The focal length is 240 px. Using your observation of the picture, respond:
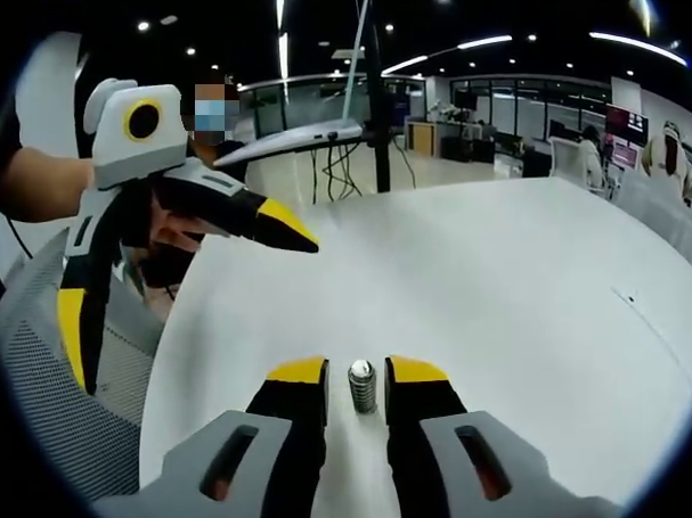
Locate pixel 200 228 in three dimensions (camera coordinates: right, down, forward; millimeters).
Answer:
(-124, -26, 179)

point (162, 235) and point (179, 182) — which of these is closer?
point (179, 182)

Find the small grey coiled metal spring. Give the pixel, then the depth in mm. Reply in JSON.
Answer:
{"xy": [363, 385], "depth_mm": 119}

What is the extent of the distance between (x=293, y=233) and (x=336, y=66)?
597.0cm

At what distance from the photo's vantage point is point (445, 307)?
22.5 cm

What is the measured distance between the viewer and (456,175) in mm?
3453

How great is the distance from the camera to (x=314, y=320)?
0.750 feet

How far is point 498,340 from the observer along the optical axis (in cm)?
17.8

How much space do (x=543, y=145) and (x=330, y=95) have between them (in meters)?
4.60

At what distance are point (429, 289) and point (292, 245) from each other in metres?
0.16

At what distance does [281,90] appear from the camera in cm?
433.0

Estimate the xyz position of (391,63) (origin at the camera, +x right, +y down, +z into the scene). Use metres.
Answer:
(1.084, -4.681, 4.314)

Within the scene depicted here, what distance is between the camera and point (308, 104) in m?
4.54

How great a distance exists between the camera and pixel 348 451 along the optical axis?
0.12 meters

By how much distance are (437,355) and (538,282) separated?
17.8 cm

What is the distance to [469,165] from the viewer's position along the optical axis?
13.484 ft

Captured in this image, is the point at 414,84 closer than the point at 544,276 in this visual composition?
No

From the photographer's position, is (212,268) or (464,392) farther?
(212,268)
